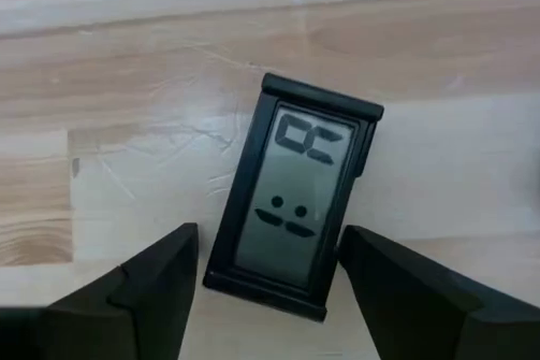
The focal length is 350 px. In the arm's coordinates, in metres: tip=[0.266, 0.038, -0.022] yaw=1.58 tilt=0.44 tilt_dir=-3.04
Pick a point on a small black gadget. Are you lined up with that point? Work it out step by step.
Small black gadget: pixel (298, 193)
Going straight down, the gripper lands at: (273, 237)
Gap right in the picture ≈ 0.007 m
Gap up in the picture ≈ 0.014 m
Picture right, in the arm's axes = (cos(yaw), sin(yaw)) = (cos(1.58), sin(1.58)) = (-0.009, 1.000)
Picture up, in the arm's axes = (-sin(yaw), cos(yaw)) = (-1.000, -0.009)
Move = gap right × picture right + gap up × picture up = 0.007 × (-0.009, 1.000) + 0.014 × (-1.000, -0.009) = (-0.014, 0.007) m
New position = tip + move = (0.266, 0.038) + (-0.014, 0.007) = (0.252, 0.045) m
Distance to move = √((-0.014)² + 0.007²) = 0.016 m
Lined up (within 0.02 m)? 0.016 < 0.02, so yes
